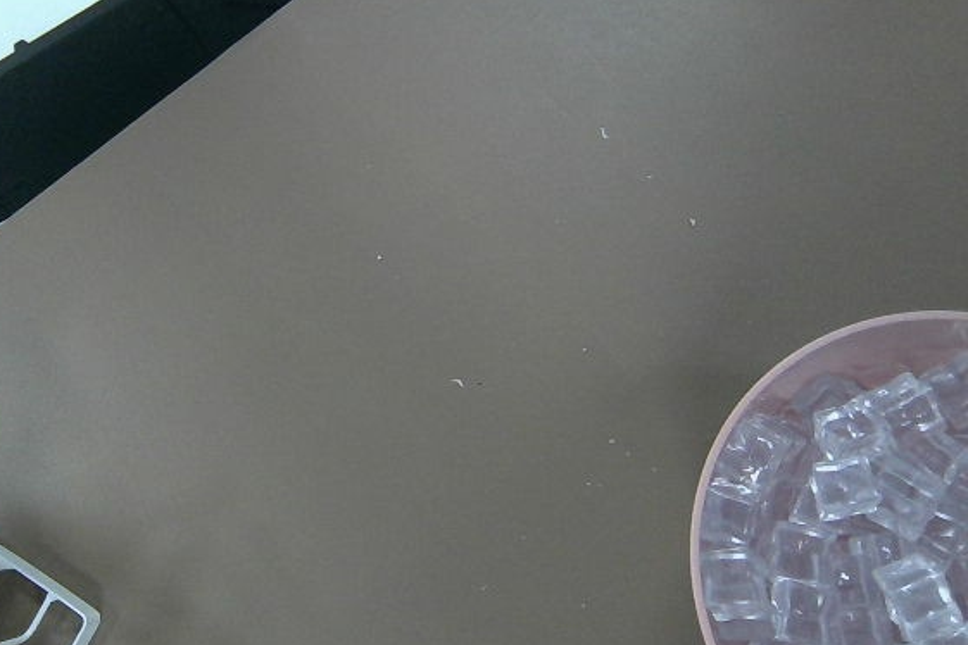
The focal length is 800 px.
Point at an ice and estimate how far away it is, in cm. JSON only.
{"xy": [842, 483], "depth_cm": 34.1}
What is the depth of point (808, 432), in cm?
34.8
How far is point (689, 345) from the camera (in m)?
0.42
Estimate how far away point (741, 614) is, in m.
0.32
